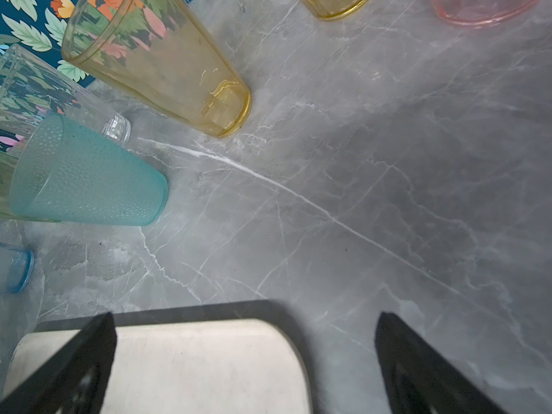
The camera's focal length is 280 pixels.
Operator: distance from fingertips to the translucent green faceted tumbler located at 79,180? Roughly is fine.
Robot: 7 inches
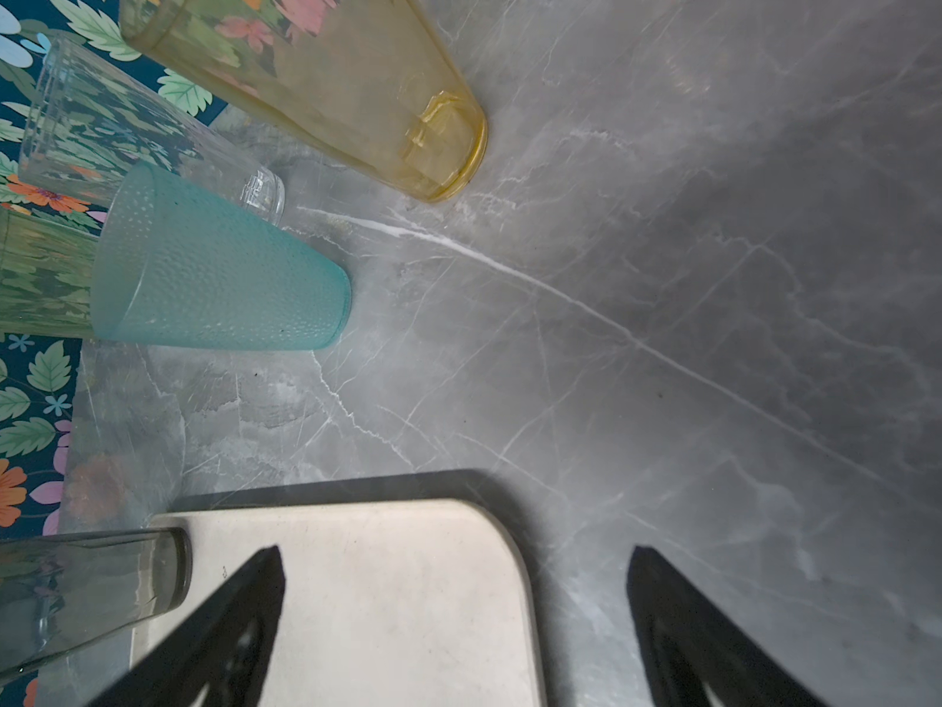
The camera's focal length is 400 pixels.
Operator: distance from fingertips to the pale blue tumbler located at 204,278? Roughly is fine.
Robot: 6 inches
